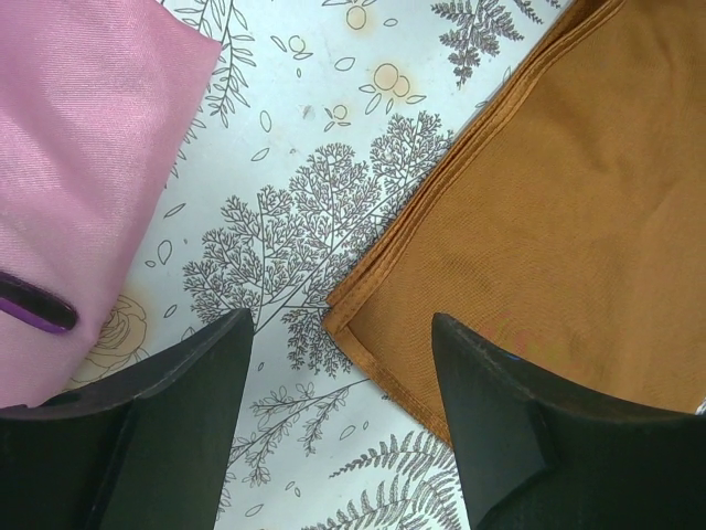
distance camera to the napkin at (574, 188): 8.4 inches
side offset the napkin at (574, 188): 4.5 inches right
